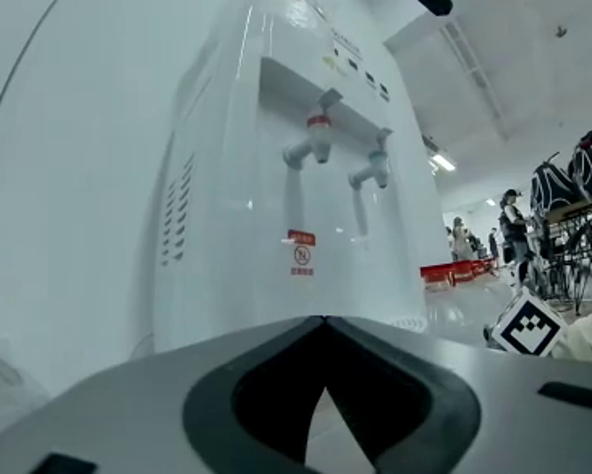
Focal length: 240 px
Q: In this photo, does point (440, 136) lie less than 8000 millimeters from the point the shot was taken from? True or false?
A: True.
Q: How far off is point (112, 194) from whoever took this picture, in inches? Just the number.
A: 14.1
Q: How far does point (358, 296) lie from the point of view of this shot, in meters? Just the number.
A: 0.282
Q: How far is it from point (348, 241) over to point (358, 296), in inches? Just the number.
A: 2.6
